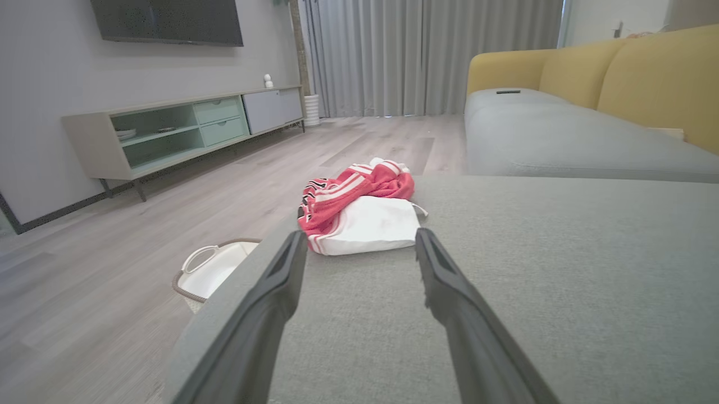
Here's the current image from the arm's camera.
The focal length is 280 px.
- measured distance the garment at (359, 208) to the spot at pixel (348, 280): 9.6 cm
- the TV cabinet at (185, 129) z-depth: 180.7 cm
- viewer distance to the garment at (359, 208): 34.6 cm
